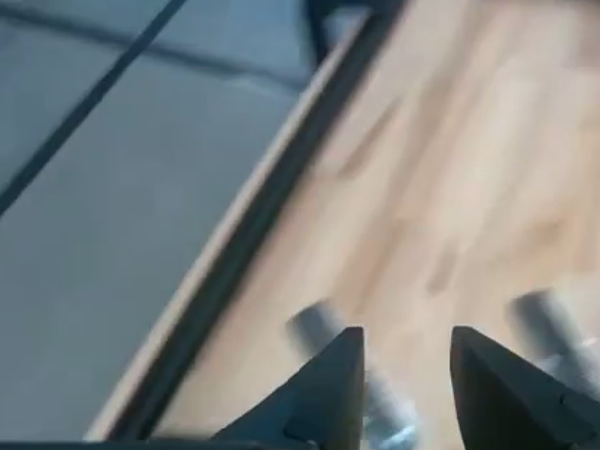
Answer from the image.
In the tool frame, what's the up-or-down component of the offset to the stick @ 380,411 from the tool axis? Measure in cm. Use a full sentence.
The gripper's vertical error to the stick @ 380,411, expressed in its own frame, is 15 centimeters down.
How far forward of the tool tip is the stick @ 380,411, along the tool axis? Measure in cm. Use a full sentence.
The remaining forward travel before the fingers are even with the stick @ 380,411 is 17 centimeters.
